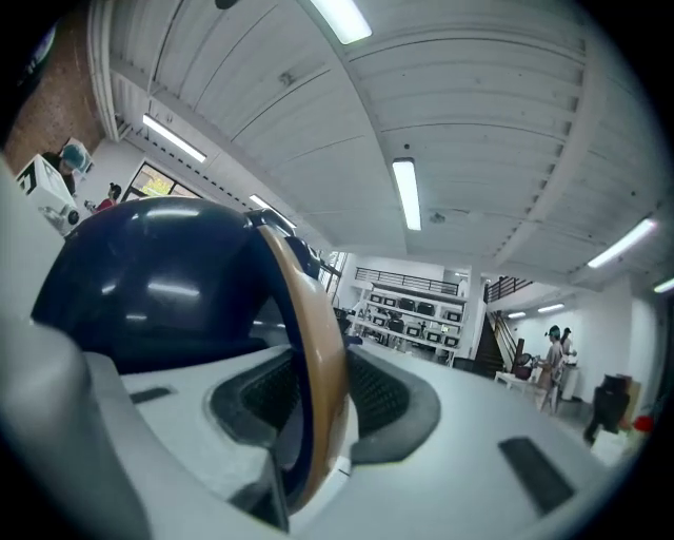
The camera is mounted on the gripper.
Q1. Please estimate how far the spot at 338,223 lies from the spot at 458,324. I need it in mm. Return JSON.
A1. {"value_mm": 2945}

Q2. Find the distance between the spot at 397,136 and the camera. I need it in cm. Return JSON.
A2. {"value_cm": 124.6}

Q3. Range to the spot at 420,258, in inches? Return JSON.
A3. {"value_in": 125.4}

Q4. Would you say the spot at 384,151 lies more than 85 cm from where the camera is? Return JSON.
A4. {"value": true}

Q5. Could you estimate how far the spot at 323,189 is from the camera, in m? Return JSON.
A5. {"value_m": 2.383}

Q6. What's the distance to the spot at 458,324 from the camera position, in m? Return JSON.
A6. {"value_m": 2.158}

